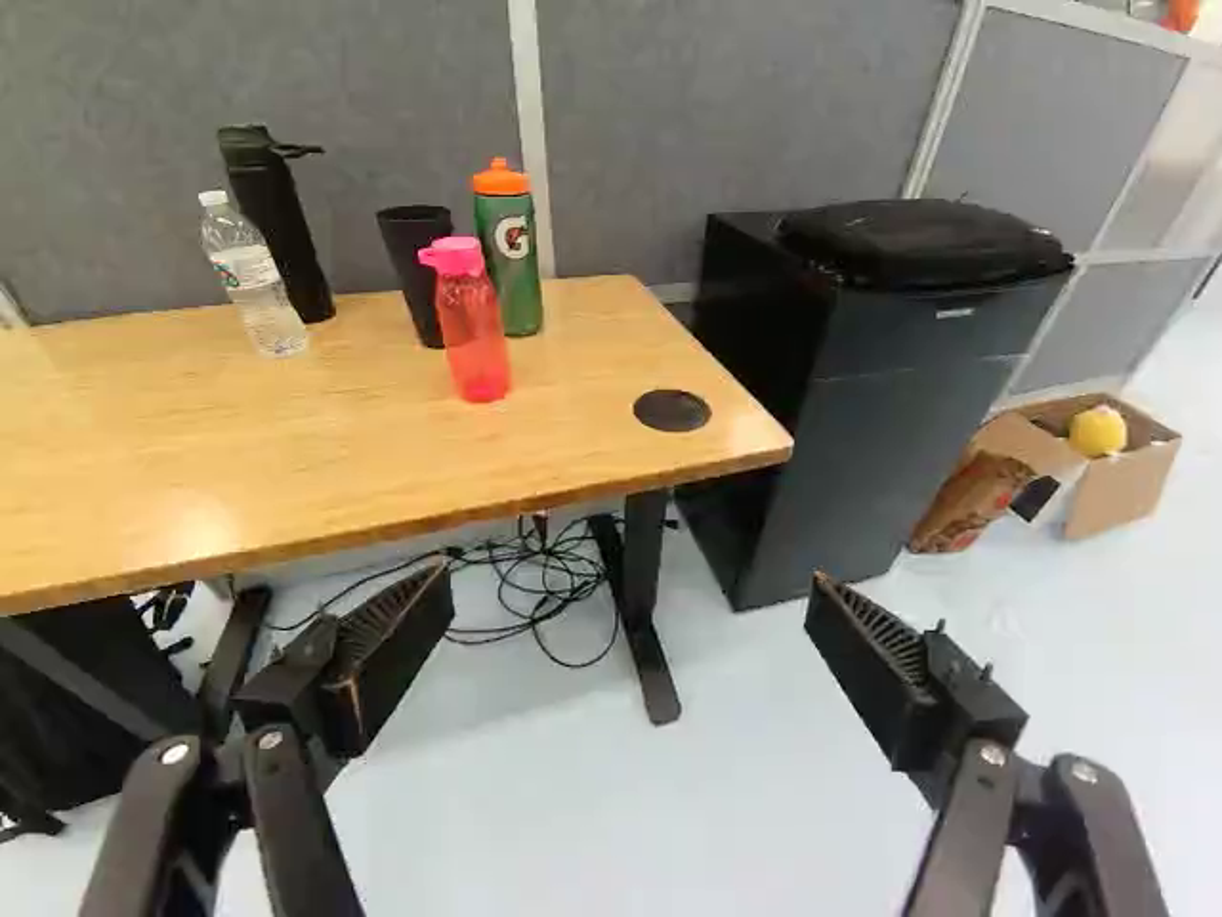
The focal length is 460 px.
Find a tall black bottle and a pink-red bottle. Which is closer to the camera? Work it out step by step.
Tall black bottle: pixel (260, 180), depth ≈ 59.7 cm
Pink-red bottle: pixel (468, 314), depth ≈ 50.2 cm
Comparison: 50.2 < 59.7
Closer to the camera: pink-red bottle
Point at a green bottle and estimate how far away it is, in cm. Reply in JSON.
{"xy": [503, 190], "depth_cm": 58.7}
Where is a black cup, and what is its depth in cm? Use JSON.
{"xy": [409, 228], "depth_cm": 56.3}
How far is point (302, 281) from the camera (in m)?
0.689
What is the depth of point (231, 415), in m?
0.527
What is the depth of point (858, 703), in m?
0.144
